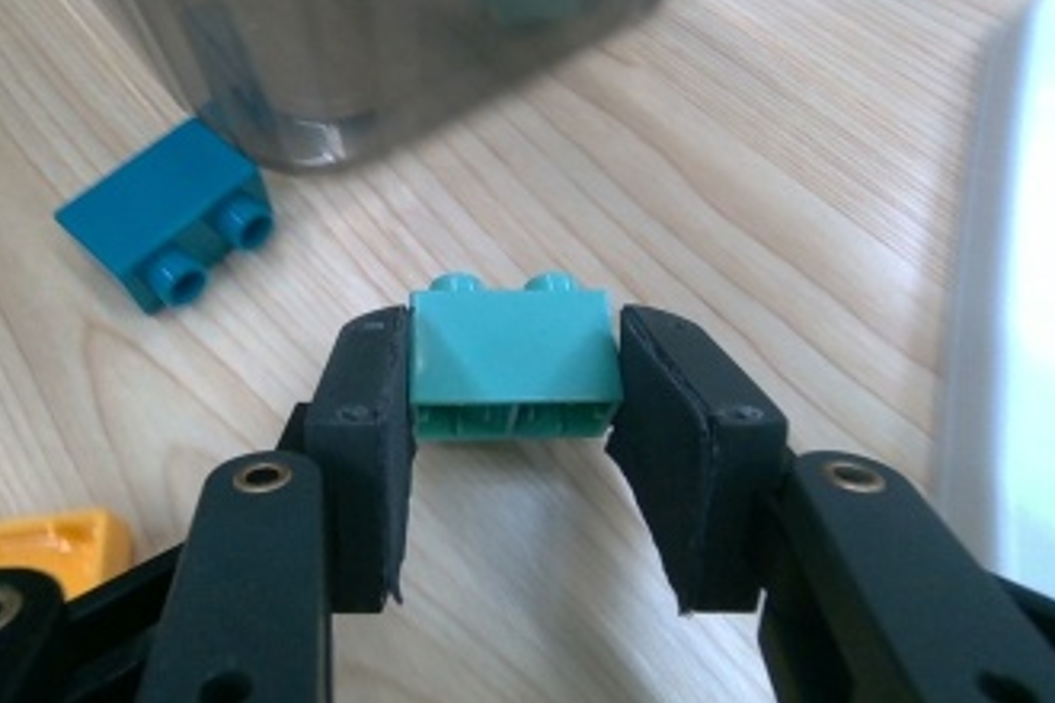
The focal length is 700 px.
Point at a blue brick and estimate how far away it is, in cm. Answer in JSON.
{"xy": [174, 212], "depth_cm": 12.1}
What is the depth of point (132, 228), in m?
0.120
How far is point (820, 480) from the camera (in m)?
0.067
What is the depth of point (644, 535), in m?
0.111
